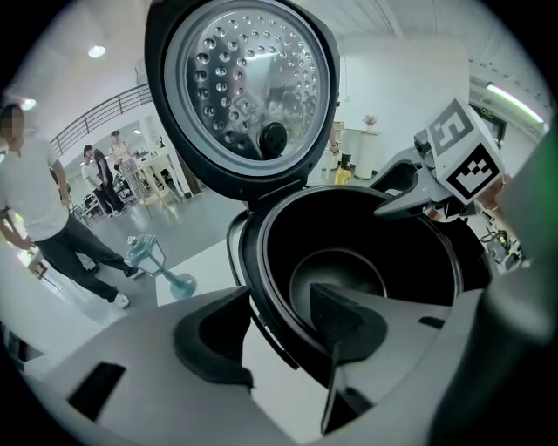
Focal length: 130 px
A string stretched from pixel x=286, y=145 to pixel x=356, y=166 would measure 2.34 m.
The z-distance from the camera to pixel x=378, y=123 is 1.41 m.
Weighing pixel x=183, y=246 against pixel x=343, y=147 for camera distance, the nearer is pixel x=183, y=246.
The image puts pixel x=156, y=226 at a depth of 1.36 m.
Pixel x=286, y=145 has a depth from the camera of 0.18 m.
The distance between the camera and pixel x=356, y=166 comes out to 1.95 m.
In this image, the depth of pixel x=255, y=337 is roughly 0.20 m.
